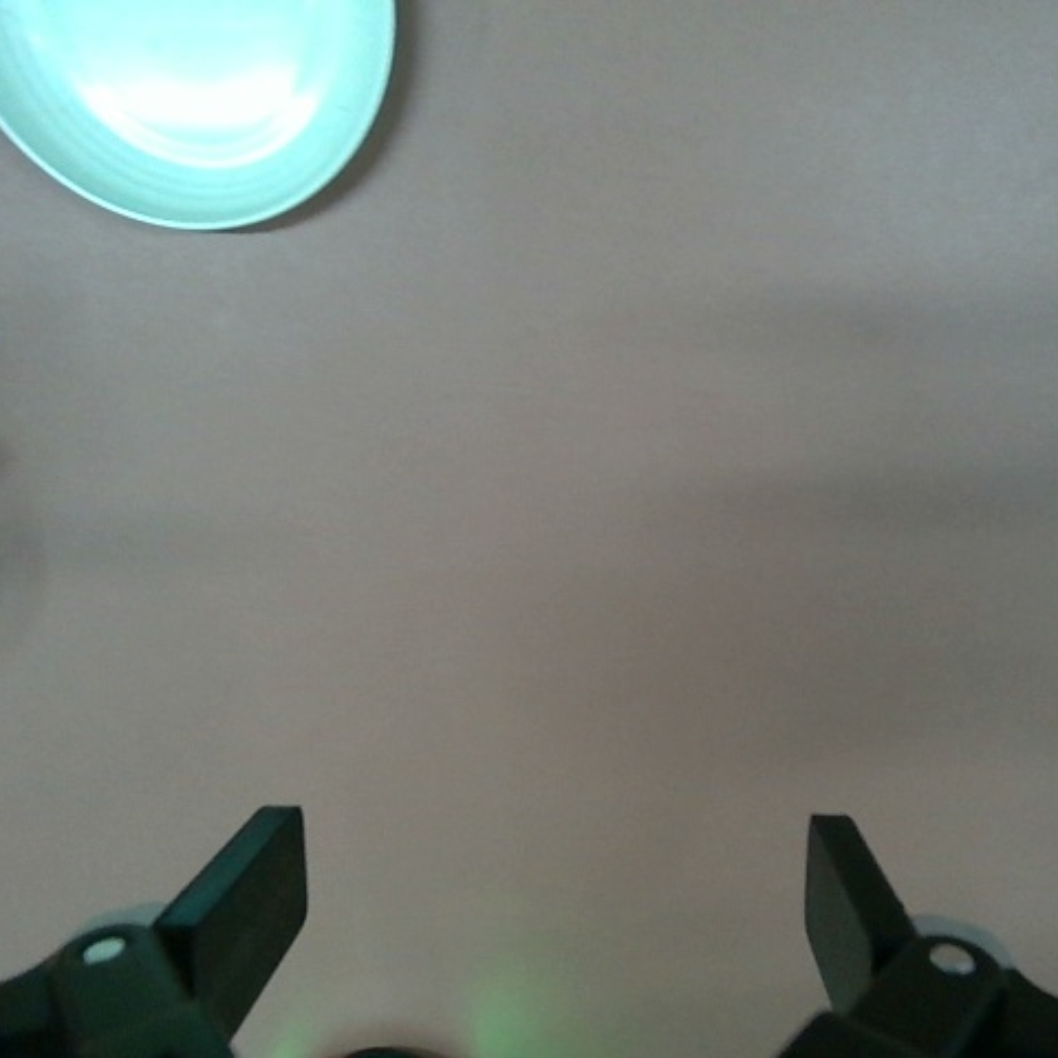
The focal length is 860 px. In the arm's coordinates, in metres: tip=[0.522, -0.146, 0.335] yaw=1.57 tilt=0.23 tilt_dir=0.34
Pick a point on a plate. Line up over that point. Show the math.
Plate: at (179, 111)
Going straight down, the gripper lands at: (545, 470)
Gap right in the picture ≈ -0.169 m
Gap up in the picture ≈ 0.187 m
Picture right, in the arm's axes = (cos(yaw), sin(yaw)) = (cos(1.57), sin(1.57)) = (0.001, 1.000)
Picture up, in the arm's axes = (-sin(yaw), cos(yaw)) = (-1.000, 0.001)
Move = gap right × picture right + gap up × picture up = -0.169 × (0.001, 1.000) + 0.187 × (-1.000, 0.001) = (-0.187, -0.169) m
Goal = tip + move = (0.522, -0.146) + (-0.187, -0.169) = (0.335, -0.315) m
Length of the move = √((-0.187)² + (-0.169)²) = 0.252 m
Already lined up (within 0.02 m)? 0.252 ≥ 0.02, so no
